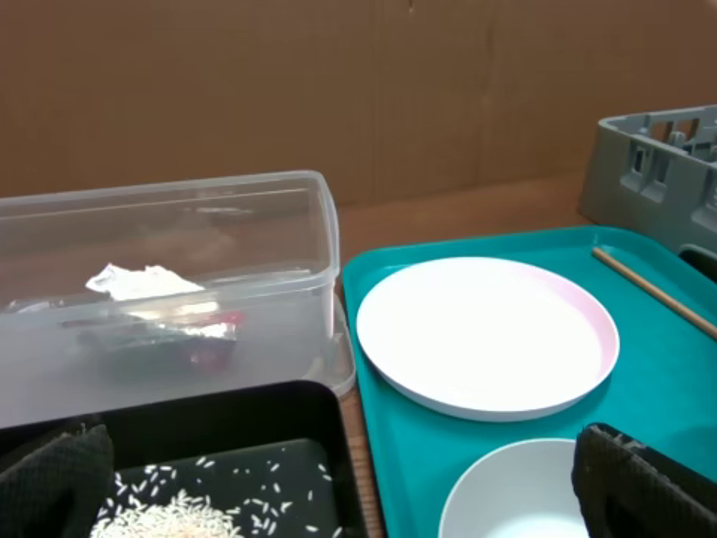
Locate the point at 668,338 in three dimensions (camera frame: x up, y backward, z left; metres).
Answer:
(-0.052, -0.369, -0.233)

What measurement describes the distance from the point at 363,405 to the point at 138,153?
16.15 inches

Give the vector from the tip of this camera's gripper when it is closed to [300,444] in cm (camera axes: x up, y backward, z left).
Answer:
(-7.4, -20.3, 3.2)

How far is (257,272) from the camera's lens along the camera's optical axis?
1.553ft

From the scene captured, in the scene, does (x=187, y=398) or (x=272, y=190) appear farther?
(x=272, y=190)

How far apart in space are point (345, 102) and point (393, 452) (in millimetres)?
414

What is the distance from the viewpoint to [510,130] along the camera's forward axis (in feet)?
2.09

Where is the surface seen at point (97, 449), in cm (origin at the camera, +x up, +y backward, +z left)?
(-3.4, -8.9, 4.9)

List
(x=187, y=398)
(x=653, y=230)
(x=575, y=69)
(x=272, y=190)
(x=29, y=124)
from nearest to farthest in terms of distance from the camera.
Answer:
(x=187, y=398)
(x=272, y=190)
(x=653, y=230)
(x=29, y=124)
(x=575, y=69)

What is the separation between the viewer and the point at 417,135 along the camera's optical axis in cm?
60.9

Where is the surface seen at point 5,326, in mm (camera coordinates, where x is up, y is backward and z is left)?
(-31, -257, 193)

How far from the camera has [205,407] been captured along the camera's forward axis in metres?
0.28

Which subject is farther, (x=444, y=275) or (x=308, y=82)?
(x=308, y=82)

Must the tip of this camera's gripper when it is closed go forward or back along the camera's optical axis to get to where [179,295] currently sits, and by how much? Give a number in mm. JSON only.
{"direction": "forward", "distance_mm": 169}

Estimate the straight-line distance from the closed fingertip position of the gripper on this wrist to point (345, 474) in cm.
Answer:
18.3

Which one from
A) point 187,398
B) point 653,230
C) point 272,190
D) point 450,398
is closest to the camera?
point 187,398

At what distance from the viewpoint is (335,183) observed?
2.018ft

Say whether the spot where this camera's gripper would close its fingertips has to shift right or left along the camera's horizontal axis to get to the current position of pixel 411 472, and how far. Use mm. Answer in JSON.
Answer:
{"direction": "right", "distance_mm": 34}

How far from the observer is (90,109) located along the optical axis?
0.51 meters

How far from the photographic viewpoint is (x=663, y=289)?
1.389 feet

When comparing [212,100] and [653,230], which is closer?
[653,230]

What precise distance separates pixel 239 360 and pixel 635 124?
0.51 m

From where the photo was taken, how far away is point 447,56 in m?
0.57

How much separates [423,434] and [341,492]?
0.07m

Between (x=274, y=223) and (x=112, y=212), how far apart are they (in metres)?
0.14

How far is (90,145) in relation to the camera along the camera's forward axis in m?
0.53

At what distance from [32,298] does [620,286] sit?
535 mm
